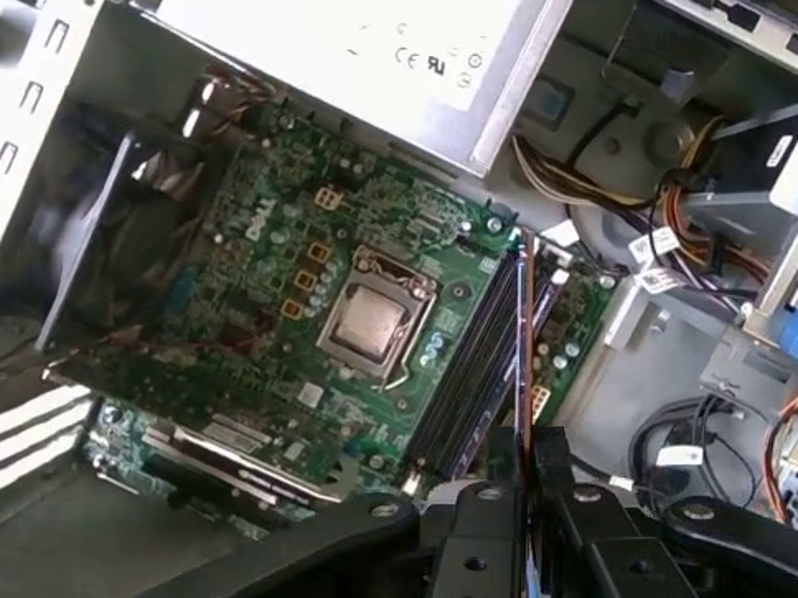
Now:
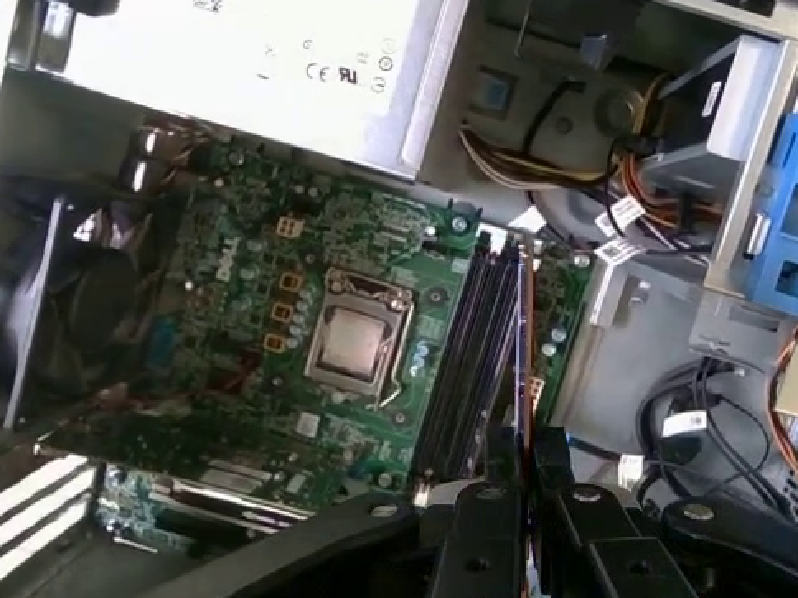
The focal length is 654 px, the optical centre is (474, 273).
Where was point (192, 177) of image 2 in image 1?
[241, 133]
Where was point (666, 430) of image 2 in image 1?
[661, 460]
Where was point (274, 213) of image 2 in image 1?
[314, 182]
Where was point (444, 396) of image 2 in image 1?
[450, 390]
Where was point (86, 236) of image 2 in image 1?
[138, 174]
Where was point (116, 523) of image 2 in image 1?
[103, 459]
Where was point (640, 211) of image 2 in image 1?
[674, 244]
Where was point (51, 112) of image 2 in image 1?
[133, 48]
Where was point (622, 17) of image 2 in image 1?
[711, 57]
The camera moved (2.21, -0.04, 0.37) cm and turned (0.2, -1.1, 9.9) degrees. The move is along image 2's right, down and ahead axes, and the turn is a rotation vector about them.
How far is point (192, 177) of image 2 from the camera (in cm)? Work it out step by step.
Same point in image 1: (241, 133)
Lens distortion: small
With the camera's turn undone = (241, 133) rotated by (-0.2, 1.1, -9.9) degrees = (235, 177)
Disparity in x = 235 - 192 = 43 px
Pixels from centre = 235 - 474 = -239 px
Depth = (focal length * move right - pixels from centre * move ahead) / disparity = (654 * 2.21 - (-239) * 0.37) / 43 = (1445.34 - (-88.43)) / 43 = 1533.77 / 43 = 35.7 cm
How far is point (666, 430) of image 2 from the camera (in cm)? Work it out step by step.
Same point in image 1: (661, 460)
Lens distortion: small
With the camera's turn undone = (661, 460) rotated by (-0.2, 1.1, -9.9) degrees = (705, 427)
Disparity in x = 705 - 666 = 39 px
Pixels from centre = 705 - 474 = 231 px
Depth = (focal length * move right - pixels from centre * move ahead) / disparity = (654 * 2.21 - 231 * 0.37) / 39 = (1445.34 - 85.47) / 39 = 1359.87 / 39 = 34.9 cm
